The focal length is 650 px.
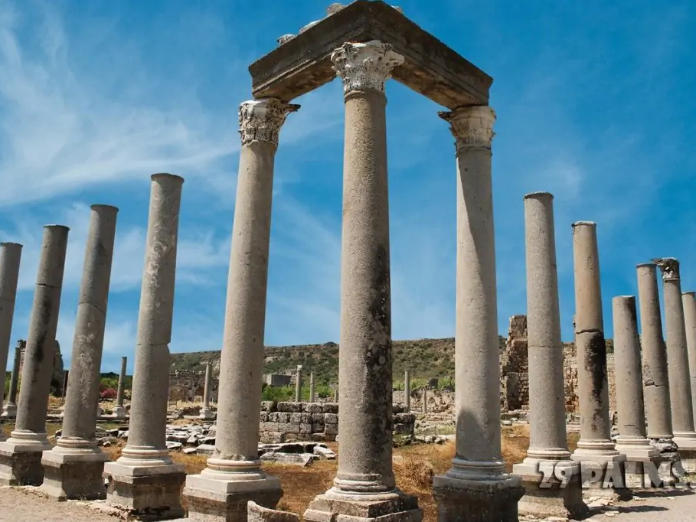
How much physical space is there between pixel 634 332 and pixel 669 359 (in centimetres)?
425

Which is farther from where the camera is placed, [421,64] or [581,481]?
[581,481]

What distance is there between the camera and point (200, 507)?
9073 millimetres

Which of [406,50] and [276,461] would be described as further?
[276,461]

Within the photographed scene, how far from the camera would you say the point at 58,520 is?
1083 cm

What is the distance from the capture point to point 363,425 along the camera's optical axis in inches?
303

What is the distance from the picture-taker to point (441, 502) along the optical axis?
31.1 ft

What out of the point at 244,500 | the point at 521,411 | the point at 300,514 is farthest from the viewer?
the point at 521,411

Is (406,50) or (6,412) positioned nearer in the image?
(406,50)

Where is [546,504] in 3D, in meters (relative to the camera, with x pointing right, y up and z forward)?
(3.47, -4.25, 11.30)

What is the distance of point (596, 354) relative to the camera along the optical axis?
1384cm

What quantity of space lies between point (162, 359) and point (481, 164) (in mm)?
6675

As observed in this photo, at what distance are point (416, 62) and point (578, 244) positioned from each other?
7.24 metres

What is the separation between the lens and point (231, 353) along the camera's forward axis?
9691 mm

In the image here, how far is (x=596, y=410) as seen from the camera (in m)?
13.5

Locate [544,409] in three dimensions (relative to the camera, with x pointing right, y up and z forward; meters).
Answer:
(3.66, -2.76, 12.03)

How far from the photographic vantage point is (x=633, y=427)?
15525 millimetres

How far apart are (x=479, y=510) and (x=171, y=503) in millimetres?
5474

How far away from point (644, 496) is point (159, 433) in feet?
33.4

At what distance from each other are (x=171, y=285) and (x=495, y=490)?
6.93 metres

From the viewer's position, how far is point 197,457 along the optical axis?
64.8 ft

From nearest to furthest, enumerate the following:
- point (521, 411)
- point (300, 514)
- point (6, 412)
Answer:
1. point (300, 514)
2. point (6, 412)
3. point (521, 411)

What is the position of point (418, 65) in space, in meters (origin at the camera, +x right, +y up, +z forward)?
(1.05, 2.92, 9.69)
